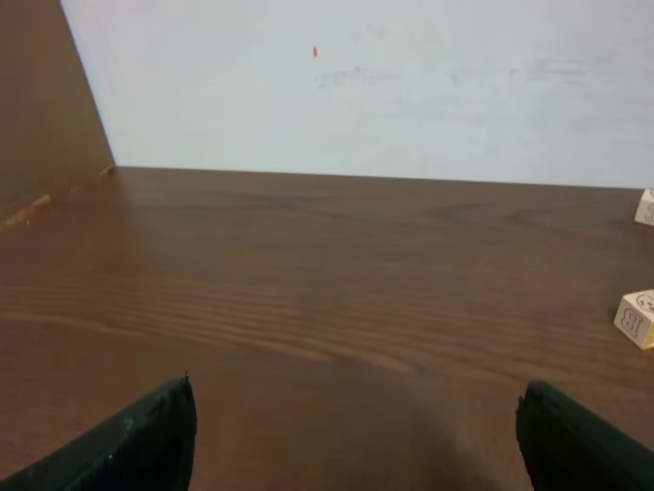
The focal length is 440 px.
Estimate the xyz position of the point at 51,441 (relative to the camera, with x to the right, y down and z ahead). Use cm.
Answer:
(-17.8, 12.7, 29.6)

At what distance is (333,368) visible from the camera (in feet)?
1.071

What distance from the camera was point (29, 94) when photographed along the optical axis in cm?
59.0

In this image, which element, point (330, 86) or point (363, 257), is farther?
point (330, 86)

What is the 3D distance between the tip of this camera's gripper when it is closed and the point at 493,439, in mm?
213

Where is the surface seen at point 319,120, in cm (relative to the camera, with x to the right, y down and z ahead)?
(-0.9, -17.0, 60.5)

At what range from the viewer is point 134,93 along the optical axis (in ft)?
2.180

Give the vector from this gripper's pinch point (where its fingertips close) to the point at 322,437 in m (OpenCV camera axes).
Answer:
(-0.008, 0.087, 0.184)

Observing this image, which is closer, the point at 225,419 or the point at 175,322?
the point at 225,419

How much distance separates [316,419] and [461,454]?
0.306 feet

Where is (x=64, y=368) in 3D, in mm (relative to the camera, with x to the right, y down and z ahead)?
(-201, 95, 352)

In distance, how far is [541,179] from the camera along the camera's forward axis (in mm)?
560

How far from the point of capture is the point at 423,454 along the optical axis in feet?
0.855

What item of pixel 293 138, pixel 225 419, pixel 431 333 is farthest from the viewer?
pixel 293 138

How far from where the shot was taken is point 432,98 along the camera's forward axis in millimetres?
547

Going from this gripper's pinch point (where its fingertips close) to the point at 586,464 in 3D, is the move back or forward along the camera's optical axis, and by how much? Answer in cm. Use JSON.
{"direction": "back", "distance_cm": 2.8}

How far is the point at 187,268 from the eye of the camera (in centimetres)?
46.3

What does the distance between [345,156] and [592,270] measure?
348mm

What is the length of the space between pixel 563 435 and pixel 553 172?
0.554 m

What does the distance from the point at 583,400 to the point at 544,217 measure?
0.855ft

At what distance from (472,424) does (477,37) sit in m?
0.426

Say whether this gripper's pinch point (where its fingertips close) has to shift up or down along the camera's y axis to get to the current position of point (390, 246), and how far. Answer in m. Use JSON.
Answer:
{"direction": "up", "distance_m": 0.033}

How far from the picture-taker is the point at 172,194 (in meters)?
0.629

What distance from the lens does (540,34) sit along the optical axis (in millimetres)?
478

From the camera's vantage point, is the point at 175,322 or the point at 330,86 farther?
the point at 330,86

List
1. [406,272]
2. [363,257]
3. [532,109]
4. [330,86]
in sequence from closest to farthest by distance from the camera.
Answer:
[406,272] → [363,257] → [532,109] → [330,86]

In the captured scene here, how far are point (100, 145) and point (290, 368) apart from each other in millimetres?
552
